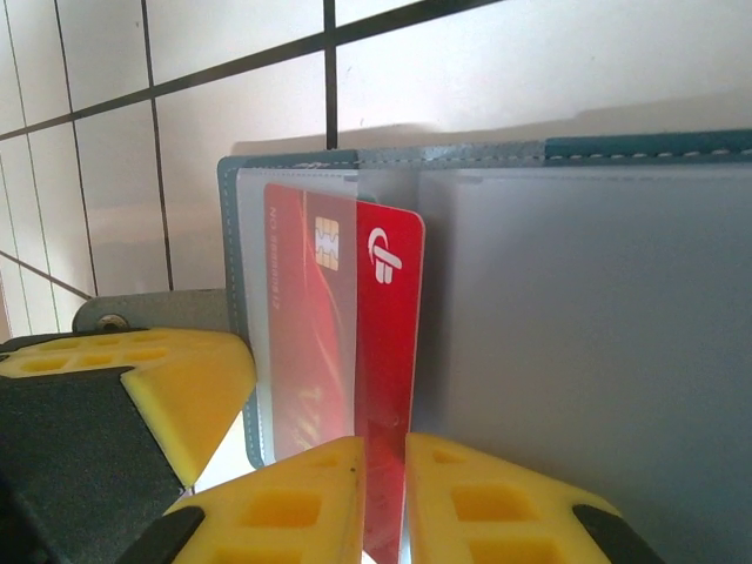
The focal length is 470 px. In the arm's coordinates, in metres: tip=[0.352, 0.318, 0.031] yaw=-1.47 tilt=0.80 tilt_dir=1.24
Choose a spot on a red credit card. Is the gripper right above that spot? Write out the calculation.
Red credit card: at (388, 304)
Spot straight below the gripper: (400, 450)
Offset right in the image ≈ -0.002 m
Offset up in the image ≈ 0.030 m
Image right, in the arm's axes = (cos(yaw), sin(yaw)) = (cos(-1.47), sin(-1.47)) = (0.101, -0.995)
Image up, in the arm's axes = (-sin(yaw), cos(yaw)) = (0.995, 0.101)
Move = offset right * image right + offset up * image up = -0.002 * (0.101, -0.995) + 0.030 * (0.995, 0.101) = (0.030, 0.005) m
Target = tip + move = (0.352, 0.318) + (0.030, 0.005) = (0.382, 0.323) m
Distance to move = sqrt(0.030^2 + 0.005^2) = 0.030 m
Lined up (within 0.02 m)? 0.030 >= 0.02, so no
